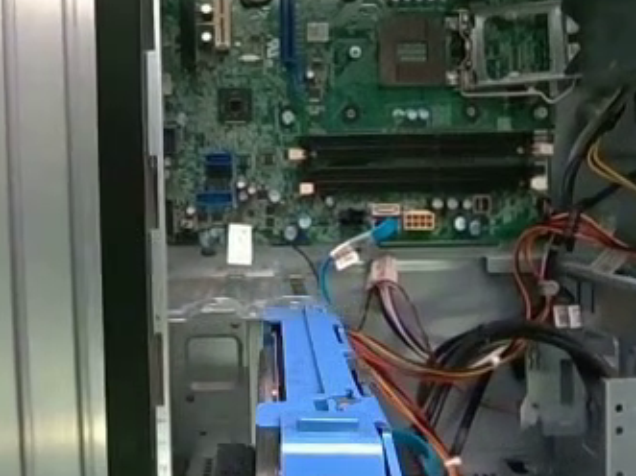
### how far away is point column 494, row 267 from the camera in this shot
about 495mm

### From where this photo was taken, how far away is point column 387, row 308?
about 478mm

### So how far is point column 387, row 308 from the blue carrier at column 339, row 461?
about 352mm

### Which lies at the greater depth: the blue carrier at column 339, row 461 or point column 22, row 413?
point column 22, row 413

